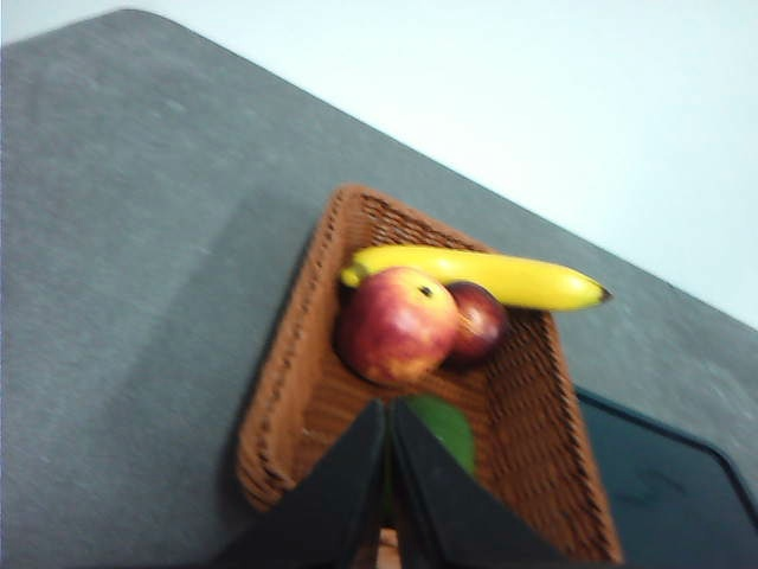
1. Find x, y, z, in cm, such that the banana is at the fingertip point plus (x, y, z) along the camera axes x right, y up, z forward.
(7.2, 3.6, 27.8)
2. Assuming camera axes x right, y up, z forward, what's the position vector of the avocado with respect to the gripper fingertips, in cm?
(2.9, -4.2, 14.3)
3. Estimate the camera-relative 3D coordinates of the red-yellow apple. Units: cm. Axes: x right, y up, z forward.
(0.5, -2.2, 30.9)
